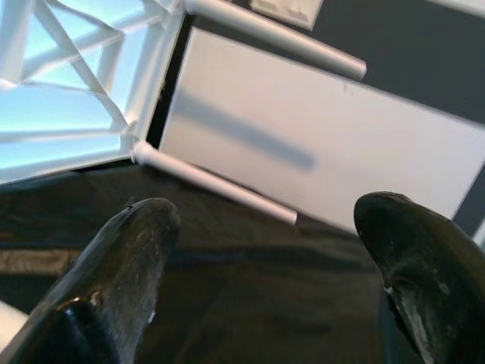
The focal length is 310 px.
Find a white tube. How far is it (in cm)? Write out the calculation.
Position in the image: (145, 155)
Edges: (133, 149), (296, 214)
Apparent size = sqrt((296 - 133)**2 + (214 - 149)**2) = 175 px
Actual size ~ 37.4 cm
Depth = focal length * actual size / apparent size = 310 * 37.4 / 175 = 66.3 cm
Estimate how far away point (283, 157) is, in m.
0.818
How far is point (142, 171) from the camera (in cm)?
61.2
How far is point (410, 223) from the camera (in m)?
0.075
